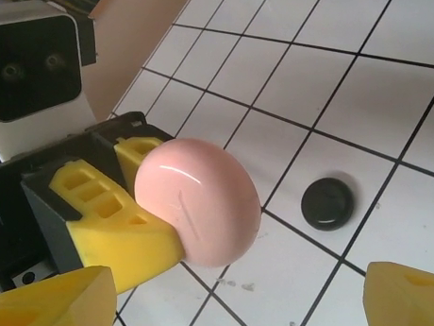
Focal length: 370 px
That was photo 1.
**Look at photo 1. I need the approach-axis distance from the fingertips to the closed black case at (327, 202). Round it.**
21 centimeters

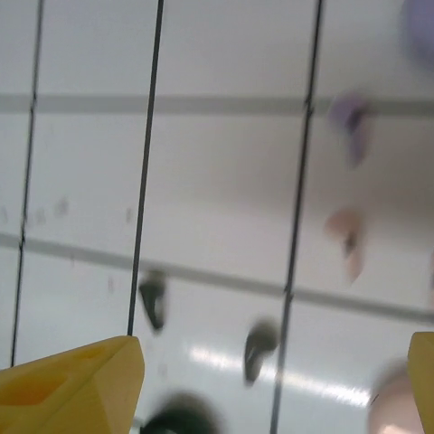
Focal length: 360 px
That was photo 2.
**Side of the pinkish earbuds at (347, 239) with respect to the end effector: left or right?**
right

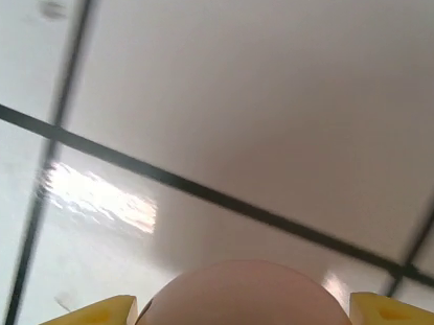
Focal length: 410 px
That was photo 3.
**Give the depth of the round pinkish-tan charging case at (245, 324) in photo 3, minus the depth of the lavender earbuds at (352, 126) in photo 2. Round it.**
-10 centimeters

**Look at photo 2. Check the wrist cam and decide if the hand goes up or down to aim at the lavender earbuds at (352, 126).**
up

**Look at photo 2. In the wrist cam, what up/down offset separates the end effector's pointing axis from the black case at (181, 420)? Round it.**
13 centimeters down

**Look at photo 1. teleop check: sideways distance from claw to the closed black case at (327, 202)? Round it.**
8 centimeters right

